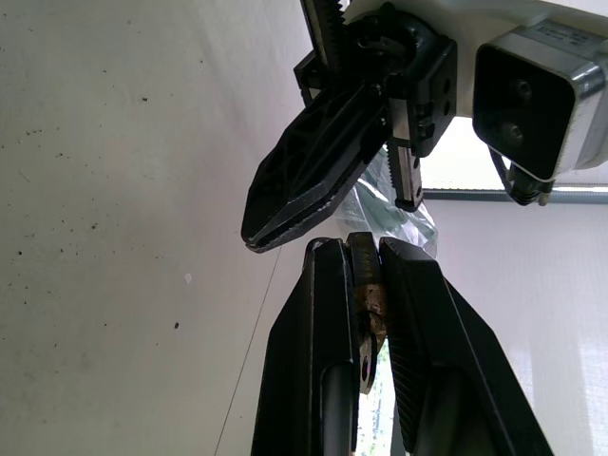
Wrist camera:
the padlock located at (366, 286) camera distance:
8.3 cm
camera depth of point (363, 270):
8.6 cm
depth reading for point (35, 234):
13.1 cm
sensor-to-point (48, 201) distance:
13.6 cm
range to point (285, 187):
11.4 cm
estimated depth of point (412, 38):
12.4 cm
